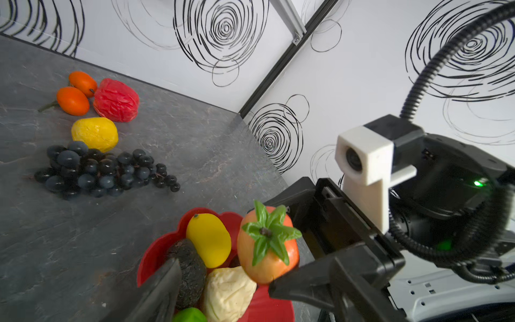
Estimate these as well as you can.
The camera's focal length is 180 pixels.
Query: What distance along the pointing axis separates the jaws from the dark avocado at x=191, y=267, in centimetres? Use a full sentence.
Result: For the fingertips to be even with the dark avocado at x=191, y=267, the arm must advance 8.4 cm.
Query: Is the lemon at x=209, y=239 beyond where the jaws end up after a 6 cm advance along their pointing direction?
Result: Yes.
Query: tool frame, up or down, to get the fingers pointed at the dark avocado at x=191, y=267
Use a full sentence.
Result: In the end effector's frame, pointing straight at the dark avocado at x=191, y=267 requires the gripper to move down.
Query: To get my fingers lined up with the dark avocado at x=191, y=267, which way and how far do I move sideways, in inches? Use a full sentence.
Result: The horizontal offset in the image from the tool tip to the dark avocado at x=191, y=267 is 3.2 in left.
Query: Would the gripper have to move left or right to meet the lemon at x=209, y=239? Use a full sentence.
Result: Aligning the TCP with the lemon at x=209, y=239 requires a shift to the left.
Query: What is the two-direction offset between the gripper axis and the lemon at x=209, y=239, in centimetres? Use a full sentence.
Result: The alignment correction needed for the lemon at x=209, y=239 in gripper coordinates is 6.8 cm left and 12.5 cm down.
